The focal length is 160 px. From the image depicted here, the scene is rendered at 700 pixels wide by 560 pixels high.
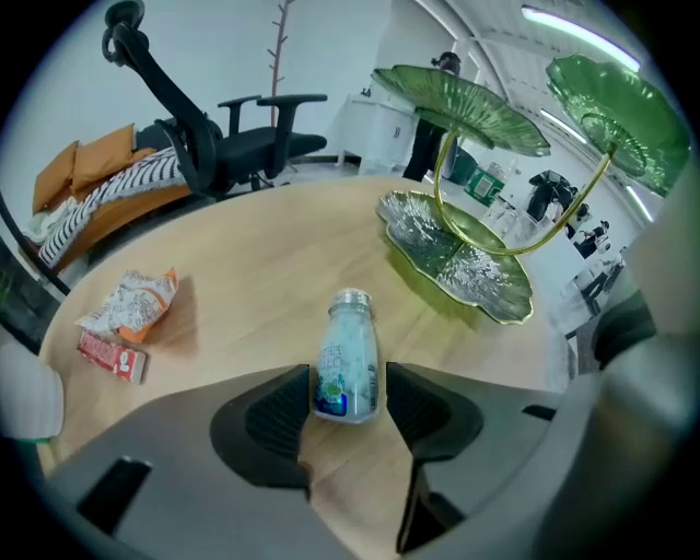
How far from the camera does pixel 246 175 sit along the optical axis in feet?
1.60

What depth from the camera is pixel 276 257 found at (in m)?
0.16

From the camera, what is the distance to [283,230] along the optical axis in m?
0.19

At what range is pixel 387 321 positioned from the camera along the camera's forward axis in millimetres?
140

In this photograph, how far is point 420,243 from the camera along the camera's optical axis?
0.667 ft

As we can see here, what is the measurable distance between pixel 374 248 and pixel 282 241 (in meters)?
0.11

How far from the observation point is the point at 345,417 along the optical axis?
0.240 feet

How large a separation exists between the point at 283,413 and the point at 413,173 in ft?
6.39

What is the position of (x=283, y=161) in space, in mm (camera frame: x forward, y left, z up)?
(508, 237, 444)

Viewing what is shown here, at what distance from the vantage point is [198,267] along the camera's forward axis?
0.435 feet

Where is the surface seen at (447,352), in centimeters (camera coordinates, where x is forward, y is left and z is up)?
(13.1, -9.0, -6.5)

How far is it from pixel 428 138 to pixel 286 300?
6.009 feet

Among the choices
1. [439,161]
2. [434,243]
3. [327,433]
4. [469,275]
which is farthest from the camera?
[434,243]

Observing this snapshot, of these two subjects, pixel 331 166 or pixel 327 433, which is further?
pixel 331 166

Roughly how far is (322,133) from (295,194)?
1816 mm

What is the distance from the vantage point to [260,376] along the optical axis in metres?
0.07

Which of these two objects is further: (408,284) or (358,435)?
(408,284)
